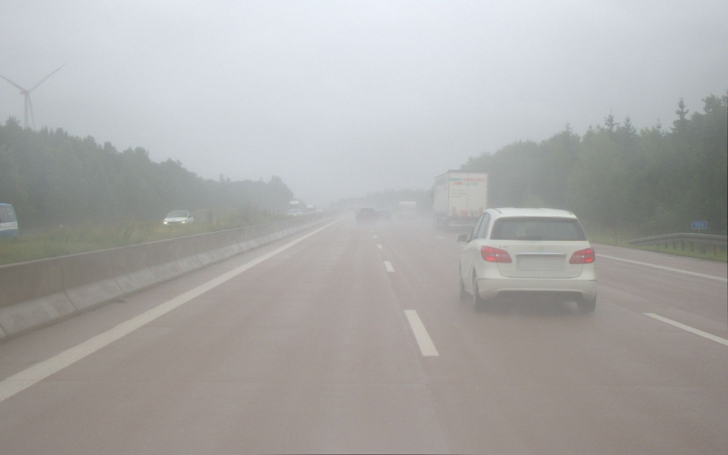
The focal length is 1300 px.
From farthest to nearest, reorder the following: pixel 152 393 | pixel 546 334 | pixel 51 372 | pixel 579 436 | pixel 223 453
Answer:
pixel 546 334 > pixel 51 372 > pixel 152 393 > pixel 579 436 > pixel 223 453

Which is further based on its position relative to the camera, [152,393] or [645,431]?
[152,393]

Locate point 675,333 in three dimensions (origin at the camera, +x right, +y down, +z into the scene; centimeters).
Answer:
(407, 142, 1683)

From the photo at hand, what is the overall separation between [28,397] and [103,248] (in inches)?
418

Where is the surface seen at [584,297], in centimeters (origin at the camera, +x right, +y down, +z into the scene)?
(291, 97, 1697)

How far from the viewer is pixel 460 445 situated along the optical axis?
8436mm

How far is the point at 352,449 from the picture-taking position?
836cm

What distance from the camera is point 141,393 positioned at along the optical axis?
10.6 meters

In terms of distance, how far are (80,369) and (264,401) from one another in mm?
2815

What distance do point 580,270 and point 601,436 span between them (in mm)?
8200

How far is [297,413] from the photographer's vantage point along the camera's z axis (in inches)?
380

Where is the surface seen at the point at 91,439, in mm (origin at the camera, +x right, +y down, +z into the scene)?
(-1777, 1417, 8559)

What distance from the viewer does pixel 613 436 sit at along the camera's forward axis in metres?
8.74

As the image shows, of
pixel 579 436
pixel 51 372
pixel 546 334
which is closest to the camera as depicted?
pixel 579 436

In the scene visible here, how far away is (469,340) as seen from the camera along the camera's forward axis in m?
17.0

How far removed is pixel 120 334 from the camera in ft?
50.8

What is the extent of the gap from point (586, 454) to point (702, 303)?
41468mm

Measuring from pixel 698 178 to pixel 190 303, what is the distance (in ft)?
104

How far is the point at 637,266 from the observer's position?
16.7 metres

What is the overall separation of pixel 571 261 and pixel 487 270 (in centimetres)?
111

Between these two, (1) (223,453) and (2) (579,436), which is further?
(2) (579,436)

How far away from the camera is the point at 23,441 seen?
8.37 metres

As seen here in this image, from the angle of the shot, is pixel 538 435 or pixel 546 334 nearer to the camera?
pixel 538 435
